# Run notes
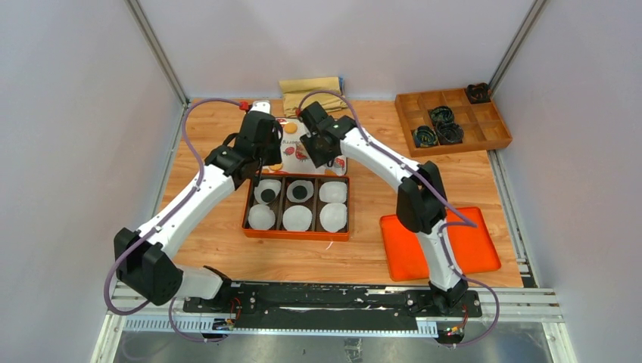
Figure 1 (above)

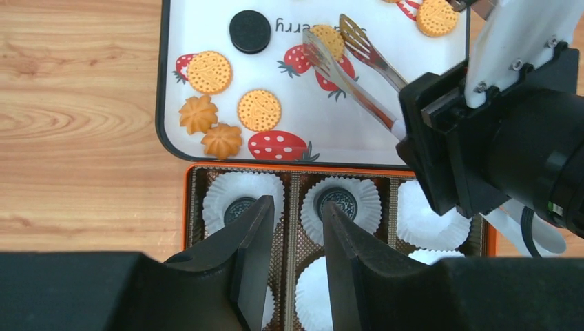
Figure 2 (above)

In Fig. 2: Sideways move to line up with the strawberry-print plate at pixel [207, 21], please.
left: 4.2 inches
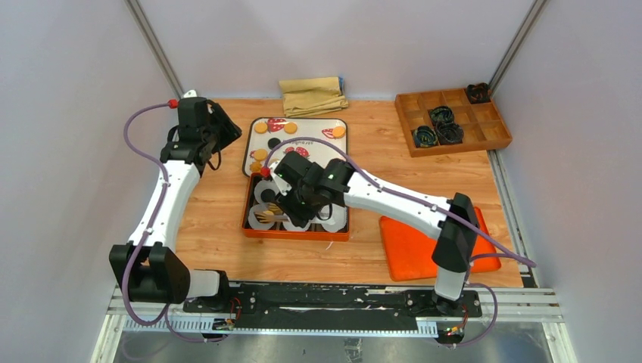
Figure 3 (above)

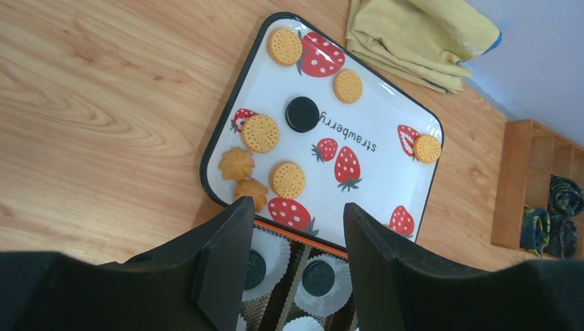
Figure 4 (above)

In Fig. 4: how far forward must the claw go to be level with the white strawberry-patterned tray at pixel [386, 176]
8.4 inches
